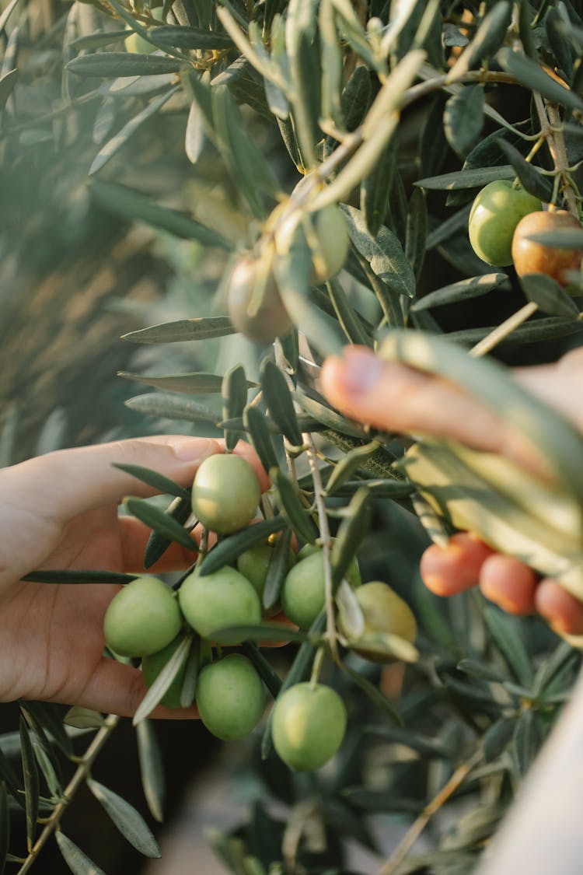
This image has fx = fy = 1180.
the cluster of green olives at (x=240, y=606) how wide
Round it. Tell me briefly.
=> About 8 cm, judging by the image.
Please tell me the depth of the small unripe olive at (x=308, y=726) as seen from the camera. Round it. Tell me briefly.
=> 30 cm or so.
How wide must the gripper open to fit around the small unripe olive at (x=308, y=726)? Round it. Tell me briefly.
=> Looks like 2 cm.
